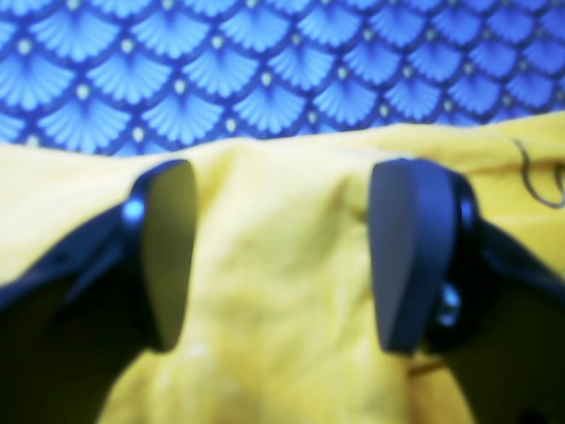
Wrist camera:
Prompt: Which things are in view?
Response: A yellow cloth, a blue surface with a fan-shaped pattern, and two dark gripper fingers.

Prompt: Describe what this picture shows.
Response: A blurry close-up shows two dark gripper fingers over a yellow cloth, with a blue scallop-patterned surface behind it.

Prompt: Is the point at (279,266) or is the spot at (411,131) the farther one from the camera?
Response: the spot at (411,131)

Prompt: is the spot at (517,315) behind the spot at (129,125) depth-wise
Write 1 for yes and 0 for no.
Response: 0

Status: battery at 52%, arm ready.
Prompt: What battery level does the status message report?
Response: 52%

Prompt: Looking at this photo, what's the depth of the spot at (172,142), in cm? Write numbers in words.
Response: nineteen centimetres

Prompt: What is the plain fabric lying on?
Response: A blue patterned surface

